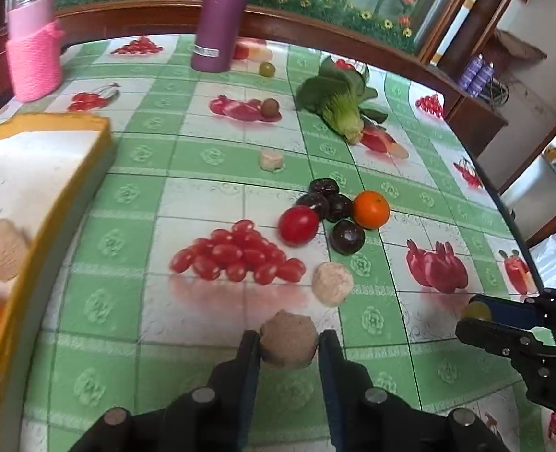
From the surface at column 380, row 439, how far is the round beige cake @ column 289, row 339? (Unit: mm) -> ~57 mm
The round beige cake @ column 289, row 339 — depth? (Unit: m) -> ~0.107 m
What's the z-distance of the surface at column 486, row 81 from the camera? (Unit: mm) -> ~1027 mm
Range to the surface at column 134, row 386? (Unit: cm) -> ~13.4 cm
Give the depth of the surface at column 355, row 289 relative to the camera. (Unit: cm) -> ~21.7 cm
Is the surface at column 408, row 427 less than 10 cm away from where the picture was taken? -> yes
